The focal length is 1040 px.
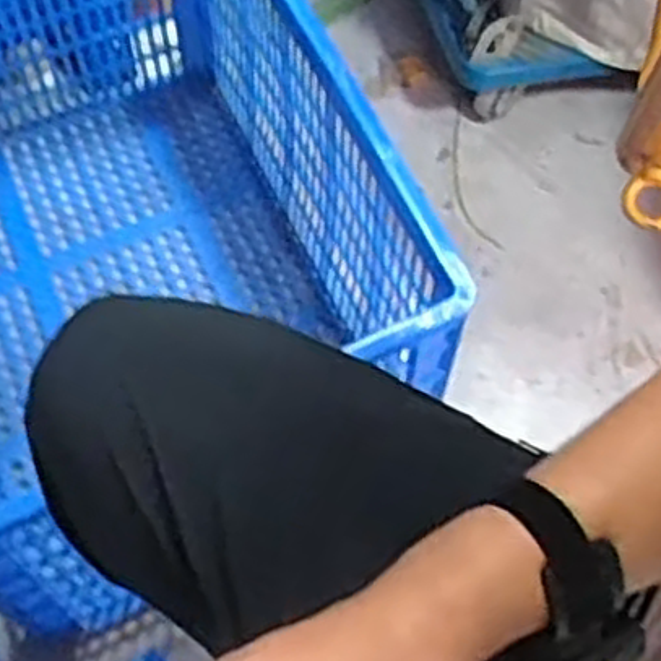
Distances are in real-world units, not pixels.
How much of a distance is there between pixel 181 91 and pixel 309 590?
3.212ft

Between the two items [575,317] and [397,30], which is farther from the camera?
[397,30]

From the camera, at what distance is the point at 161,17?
1.305 m

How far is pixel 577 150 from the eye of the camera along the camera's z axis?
1353 mm

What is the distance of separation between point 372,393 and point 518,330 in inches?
28.28

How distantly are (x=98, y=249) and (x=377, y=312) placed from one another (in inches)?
16.09

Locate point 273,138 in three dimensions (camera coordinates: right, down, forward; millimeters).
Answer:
(-68, -232, 1238)

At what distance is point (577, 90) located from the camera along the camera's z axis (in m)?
1.377

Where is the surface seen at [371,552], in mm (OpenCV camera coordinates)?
(21, 112, 558)

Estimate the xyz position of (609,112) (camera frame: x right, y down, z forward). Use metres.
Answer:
(0.380, -0.295, 1.379)

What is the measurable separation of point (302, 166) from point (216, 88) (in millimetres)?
283

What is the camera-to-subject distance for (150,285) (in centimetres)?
129.8

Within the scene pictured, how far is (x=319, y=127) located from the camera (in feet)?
3.478

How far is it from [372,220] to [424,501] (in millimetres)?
480

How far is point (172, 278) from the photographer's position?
1.297m

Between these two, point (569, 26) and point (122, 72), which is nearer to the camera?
point (569, 26)

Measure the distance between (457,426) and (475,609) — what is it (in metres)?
0.198

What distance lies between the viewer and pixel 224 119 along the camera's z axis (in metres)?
1.383

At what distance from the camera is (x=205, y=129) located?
1.383 metres

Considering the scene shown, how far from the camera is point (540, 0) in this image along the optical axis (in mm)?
1211
